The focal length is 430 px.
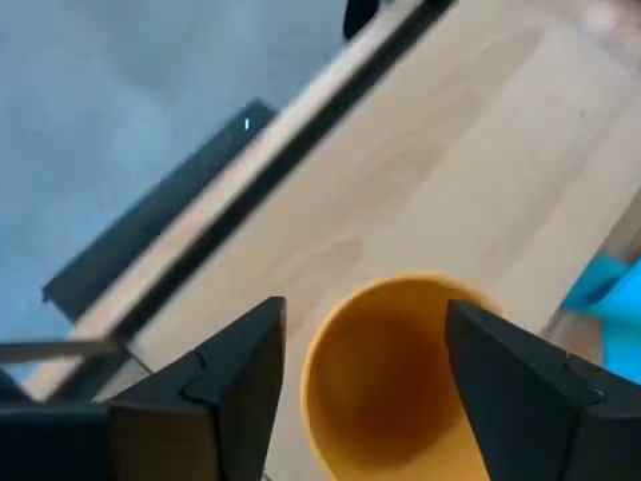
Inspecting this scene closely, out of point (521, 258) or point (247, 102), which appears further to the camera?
point (247, 102)

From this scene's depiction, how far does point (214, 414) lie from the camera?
0.062 meters

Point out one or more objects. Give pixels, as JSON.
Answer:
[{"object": "cup", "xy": [391, 381]}]

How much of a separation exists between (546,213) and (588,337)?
11.0cm

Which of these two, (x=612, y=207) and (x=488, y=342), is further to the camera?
(x=612, y=207)

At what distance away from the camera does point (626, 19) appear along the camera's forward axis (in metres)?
0.394

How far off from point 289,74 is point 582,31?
1.081m

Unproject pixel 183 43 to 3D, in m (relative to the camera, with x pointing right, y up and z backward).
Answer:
(-0.414, 0.597, -1.324)

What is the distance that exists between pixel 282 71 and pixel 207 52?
234 mm

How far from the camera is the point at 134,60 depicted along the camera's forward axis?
4.264 ft

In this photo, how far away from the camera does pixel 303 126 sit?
0.326 metres

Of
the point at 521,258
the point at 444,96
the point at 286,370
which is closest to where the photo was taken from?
the point at 286,370

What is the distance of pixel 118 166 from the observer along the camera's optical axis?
47.85 inches

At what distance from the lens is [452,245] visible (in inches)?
11.45

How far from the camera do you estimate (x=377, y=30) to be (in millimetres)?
348

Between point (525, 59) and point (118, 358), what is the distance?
1.222 feet

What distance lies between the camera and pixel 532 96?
1.050 ft

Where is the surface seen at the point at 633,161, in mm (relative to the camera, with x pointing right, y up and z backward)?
(234, 59, -314)
